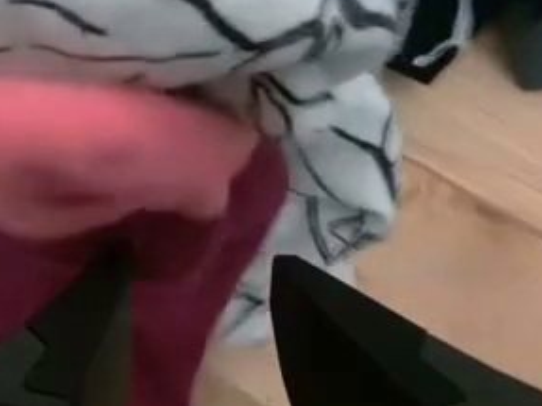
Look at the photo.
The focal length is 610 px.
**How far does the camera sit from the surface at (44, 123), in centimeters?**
8.3 centimeters.

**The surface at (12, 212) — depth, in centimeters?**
9.3 centimeters.

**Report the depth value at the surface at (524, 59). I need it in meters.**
0.207 meters.

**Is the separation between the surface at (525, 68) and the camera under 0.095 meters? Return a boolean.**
False

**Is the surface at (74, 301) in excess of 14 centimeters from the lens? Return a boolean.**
False

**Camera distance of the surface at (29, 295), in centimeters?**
10.7 centimeters.

